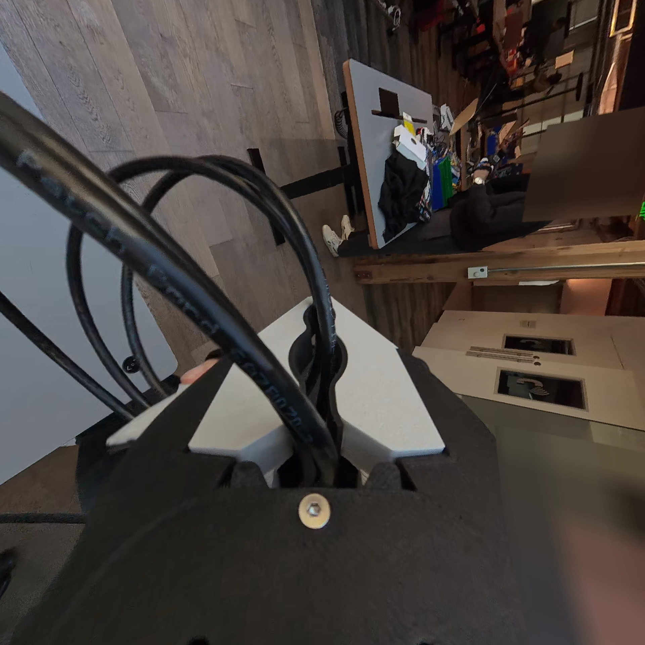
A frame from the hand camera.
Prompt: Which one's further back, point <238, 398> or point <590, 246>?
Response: I'd go with point <590, 246>.

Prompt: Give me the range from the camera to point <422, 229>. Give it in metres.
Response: Estimated at 1.83 m.

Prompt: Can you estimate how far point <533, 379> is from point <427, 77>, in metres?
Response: They're about 4.53 m apart.

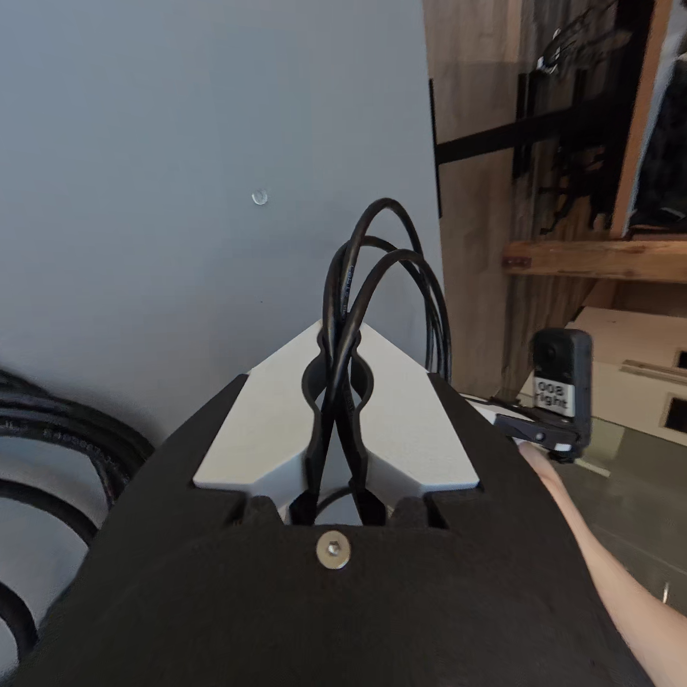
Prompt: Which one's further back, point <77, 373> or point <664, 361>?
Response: I'd go with point <664, 361>.

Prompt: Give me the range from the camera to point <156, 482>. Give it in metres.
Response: Estimated at 0.06 m.

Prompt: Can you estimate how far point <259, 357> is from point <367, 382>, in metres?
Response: They're about 0.11 m apart.

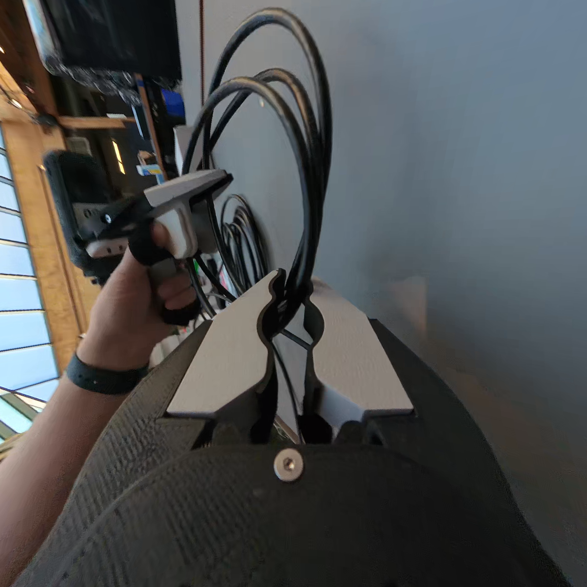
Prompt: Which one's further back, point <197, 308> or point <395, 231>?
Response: I'd go with point <197, 308>.

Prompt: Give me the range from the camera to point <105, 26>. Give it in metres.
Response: Estimated at 0.85 m.

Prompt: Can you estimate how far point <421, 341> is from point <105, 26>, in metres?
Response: They're about 1.38 m apart.

